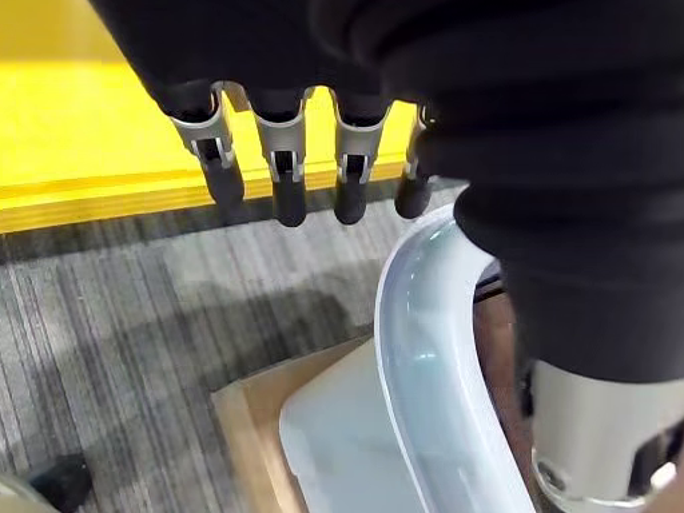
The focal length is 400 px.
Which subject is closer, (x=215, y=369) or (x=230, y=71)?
(x=230, y=71)

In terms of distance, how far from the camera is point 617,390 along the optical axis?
0.070 m

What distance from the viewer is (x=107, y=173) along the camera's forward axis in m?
0.360

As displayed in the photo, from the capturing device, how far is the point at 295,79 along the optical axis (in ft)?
0.295

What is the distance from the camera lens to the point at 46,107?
355mm

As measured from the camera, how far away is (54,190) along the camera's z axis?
361mm

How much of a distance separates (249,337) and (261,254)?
0.121 meters

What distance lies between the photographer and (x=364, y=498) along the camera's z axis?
261mm

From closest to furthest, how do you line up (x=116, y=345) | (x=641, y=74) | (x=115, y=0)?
1. (x=641, y=74)
2. (x=115, y=0)
3. (x=116, y=345)

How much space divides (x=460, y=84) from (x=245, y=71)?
0.052 metres

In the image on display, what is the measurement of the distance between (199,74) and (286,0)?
1.21 inches

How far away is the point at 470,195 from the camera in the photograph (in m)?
0.072

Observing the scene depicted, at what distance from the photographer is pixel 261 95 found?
0.372 feet

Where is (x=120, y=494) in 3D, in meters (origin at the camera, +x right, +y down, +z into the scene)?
(-0.244, 0.265, 0.456)

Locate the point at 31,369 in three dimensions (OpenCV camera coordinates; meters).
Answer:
(-0.346, 0.127, 0.472)

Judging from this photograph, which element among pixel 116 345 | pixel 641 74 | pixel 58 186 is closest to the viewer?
pixel 641 74

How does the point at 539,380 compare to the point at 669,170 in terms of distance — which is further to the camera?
the point at 539,380

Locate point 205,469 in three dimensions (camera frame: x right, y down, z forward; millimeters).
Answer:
(-163, 256, 486)

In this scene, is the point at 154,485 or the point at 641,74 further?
the point at 154,485

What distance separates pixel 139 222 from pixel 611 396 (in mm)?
586

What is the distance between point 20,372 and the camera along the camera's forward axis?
46.8 centimetres

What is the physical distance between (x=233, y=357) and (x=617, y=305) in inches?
20.75
